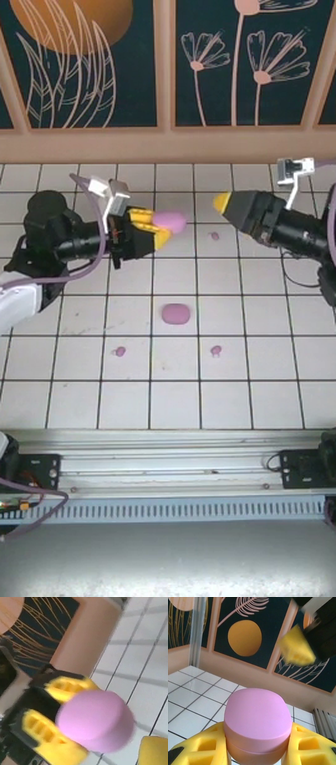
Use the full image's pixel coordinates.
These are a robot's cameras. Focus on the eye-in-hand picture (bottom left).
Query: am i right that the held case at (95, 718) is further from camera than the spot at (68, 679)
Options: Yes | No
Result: No
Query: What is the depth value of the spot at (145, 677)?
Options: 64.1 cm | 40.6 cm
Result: 64.1 cm
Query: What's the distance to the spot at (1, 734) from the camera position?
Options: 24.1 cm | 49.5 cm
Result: 24.1 cm
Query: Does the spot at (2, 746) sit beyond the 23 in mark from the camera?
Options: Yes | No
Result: No
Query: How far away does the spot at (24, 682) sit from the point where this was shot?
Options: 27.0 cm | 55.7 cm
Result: 27.0 cm
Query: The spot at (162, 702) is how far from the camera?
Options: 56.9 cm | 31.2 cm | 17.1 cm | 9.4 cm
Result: 56.9 cm
